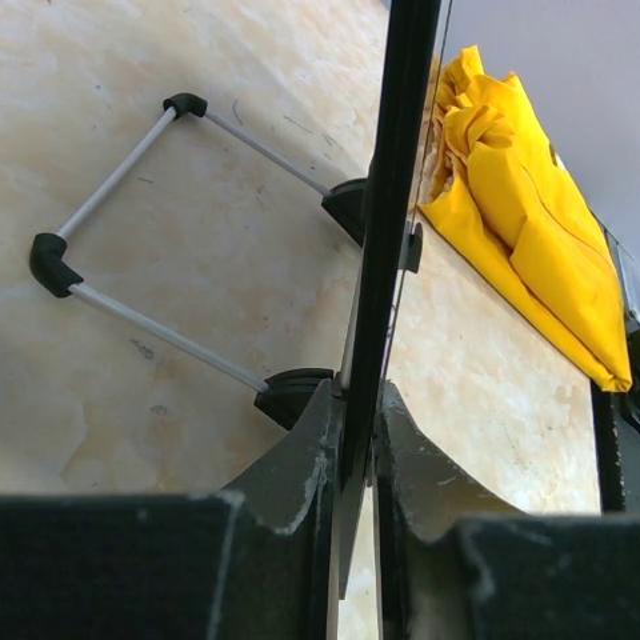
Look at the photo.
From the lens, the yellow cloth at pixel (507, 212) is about 0.441 metres away.
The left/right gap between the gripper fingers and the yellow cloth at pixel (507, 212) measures 0.114 metres to the right.
